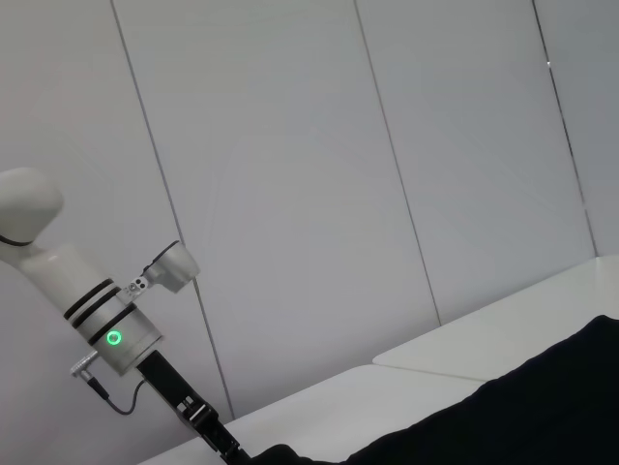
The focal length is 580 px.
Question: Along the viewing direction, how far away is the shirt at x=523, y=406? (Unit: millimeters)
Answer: The camera is 567 millimeters from the shirt at x=523, y=406.

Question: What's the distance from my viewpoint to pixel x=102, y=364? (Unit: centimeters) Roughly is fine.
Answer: About 78 centimeters from the camera.

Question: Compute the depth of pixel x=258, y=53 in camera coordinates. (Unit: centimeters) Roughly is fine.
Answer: 93 centimeters from the camera.

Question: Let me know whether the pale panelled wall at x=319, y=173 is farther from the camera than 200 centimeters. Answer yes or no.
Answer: no

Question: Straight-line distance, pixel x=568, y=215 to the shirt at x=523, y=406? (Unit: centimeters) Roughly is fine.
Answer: Roughly 68 centimeters in a straight line.

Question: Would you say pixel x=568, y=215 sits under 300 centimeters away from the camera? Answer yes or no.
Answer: yes

